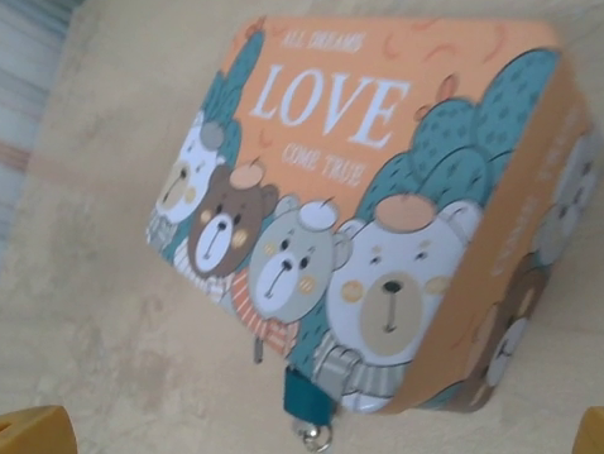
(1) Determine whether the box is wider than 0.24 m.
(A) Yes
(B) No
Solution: B
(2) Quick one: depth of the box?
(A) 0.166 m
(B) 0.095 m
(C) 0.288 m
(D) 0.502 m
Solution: A
